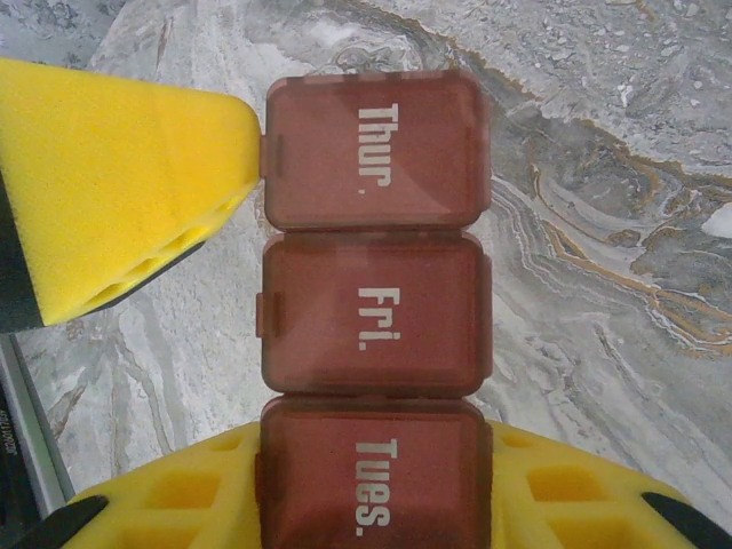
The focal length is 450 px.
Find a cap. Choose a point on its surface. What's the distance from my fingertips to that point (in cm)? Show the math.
Where the fingertips would meet: at (372, 444), depth ≈ 9.3 cm
Cap: at (384, 149), depth ≈ 7.7 cm
Ahead = object depth - fingertip depth = 7.7 - 9.3 = -1.6 cm
Right of the fingertips ≈ 0.2 cm
Down from the fingertips ≈ -5.7 cm
Distance = √(ahead² + right² + down²) = √((-1.6)² + 0.2² + (-5.7)²) = 5.9 cm
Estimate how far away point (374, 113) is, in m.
0.077
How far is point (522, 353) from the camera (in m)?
0.159
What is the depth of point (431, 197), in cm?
7.5
